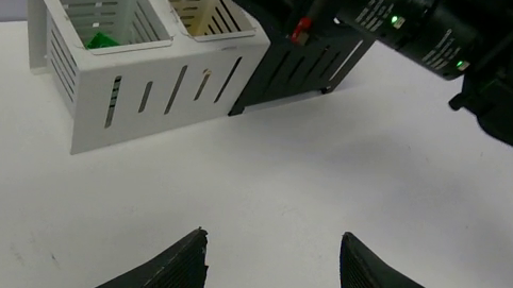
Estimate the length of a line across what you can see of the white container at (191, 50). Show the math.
Actual span ≈ 23.5 cm
Opposite edges: (29, 58), (263, 54)
Apparent span = √((263 − 29)² + (58 − 54)²) = 234 px
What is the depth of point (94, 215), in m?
0.393
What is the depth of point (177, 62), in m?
0.364
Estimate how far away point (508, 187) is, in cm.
73.8
